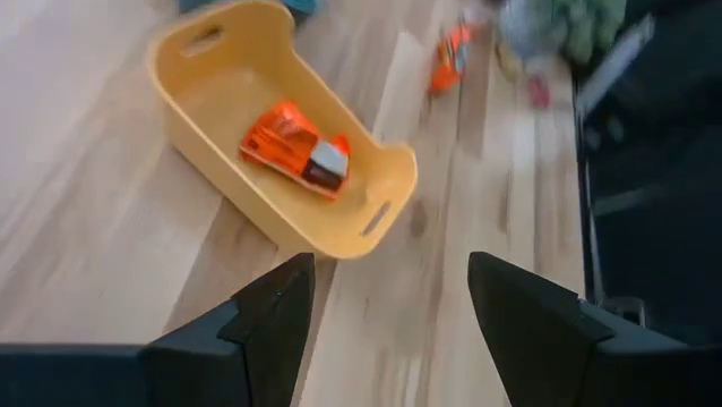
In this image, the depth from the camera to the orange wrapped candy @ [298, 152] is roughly 23.5 centimetres.
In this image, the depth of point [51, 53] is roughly 20.3 centimetres.
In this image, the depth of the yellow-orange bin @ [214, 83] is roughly 23.9 centimetres.
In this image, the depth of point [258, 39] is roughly 23.7 centimetres.
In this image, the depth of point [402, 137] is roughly 33.2 centimetres.
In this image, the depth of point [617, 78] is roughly 54.7 centimetres.
